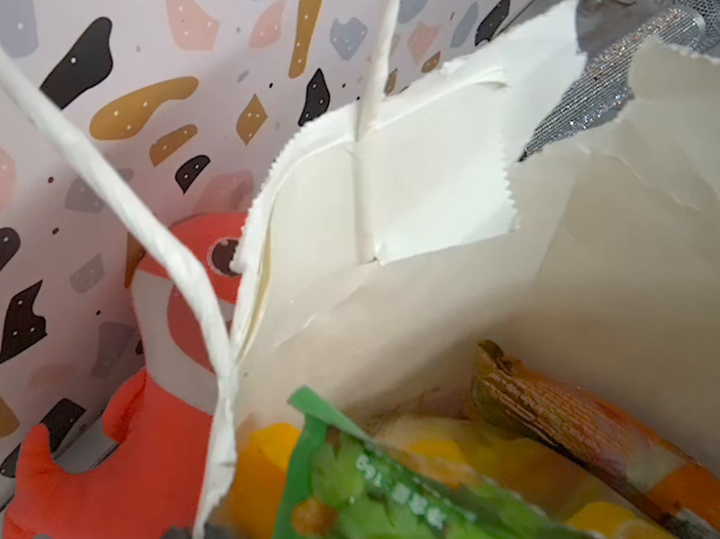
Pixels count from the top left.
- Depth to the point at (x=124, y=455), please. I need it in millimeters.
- Roughly 298 mm from the viewpoint.
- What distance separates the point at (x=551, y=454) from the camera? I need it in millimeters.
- Maybe 259 mm.
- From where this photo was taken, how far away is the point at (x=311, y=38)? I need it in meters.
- The depth is 0.365 m.
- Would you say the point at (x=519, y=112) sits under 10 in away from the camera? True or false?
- true
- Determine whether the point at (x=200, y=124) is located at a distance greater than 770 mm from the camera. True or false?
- false
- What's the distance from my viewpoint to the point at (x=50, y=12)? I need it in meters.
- 0.205 m or so.
